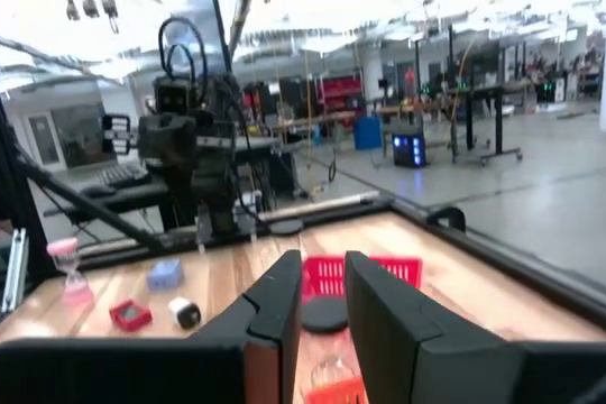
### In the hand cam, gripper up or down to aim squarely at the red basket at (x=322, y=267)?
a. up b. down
b

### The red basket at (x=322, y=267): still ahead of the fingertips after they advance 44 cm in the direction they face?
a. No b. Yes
a

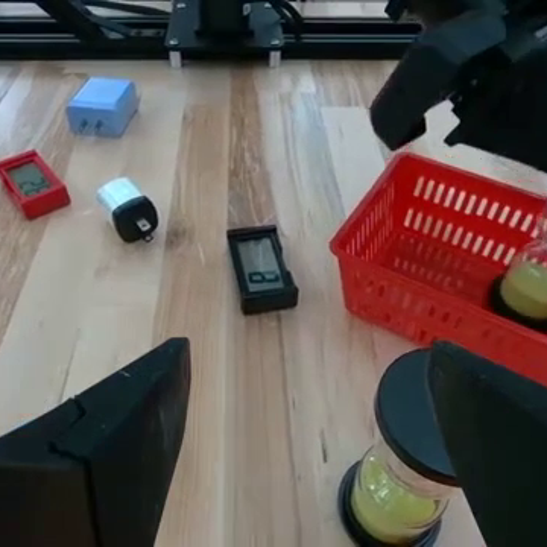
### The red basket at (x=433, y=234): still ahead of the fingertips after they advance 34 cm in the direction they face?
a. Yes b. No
b

